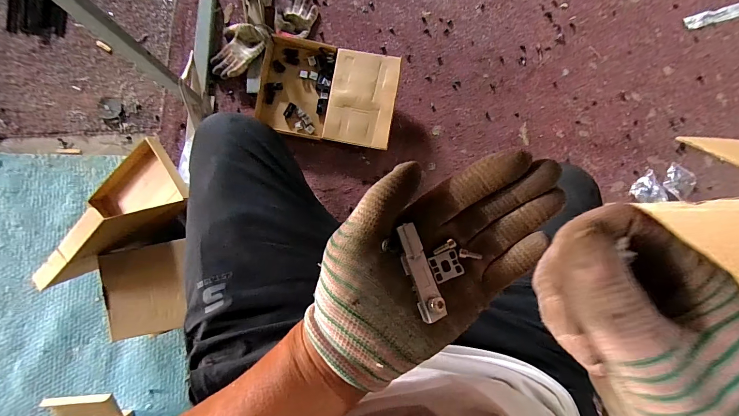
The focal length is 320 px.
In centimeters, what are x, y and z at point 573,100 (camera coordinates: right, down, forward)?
(61.6, -32.5, 96.5)

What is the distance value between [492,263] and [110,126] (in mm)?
1056

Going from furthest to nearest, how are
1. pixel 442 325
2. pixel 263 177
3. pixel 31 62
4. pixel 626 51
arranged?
1. pixel 626 51
2. pixel 31 62
3. pixel 263 177
4. pixel 442 325

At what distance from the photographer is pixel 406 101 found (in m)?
0.917

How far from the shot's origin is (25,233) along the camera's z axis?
86.0cm

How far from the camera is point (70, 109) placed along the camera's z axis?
34.01 inches

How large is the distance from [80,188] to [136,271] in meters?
0.408

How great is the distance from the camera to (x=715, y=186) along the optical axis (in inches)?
37.59

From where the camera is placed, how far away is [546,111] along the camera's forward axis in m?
0.942

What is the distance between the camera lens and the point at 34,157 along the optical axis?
0.868 m

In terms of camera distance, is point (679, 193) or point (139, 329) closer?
point (139, 329)

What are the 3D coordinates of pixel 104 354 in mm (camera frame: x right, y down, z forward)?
(-690, 381, 832)

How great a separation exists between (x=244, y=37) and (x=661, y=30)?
49.64 inches

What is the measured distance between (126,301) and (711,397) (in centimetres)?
84.9

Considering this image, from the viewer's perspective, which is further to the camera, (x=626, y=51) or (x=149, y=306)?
(x=626, y=51)

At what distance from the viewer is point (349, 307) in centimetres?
19.0

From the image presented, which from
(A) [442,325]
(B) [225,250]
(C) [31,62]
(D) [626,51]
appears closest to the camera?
(A) [442,325]

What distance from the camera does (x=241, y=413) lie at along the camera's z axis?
0.189 m

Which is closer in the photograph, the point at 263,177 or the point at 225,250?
the point at 225,250

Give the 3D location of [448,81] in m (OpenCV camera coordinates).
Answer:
(0.231, -0.371, 0.939)

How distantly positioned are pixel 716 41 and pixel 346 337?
59.62 inches

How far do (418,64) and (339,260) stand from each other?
34.67 inches

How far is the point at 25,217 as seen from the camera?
86.1 centimetres
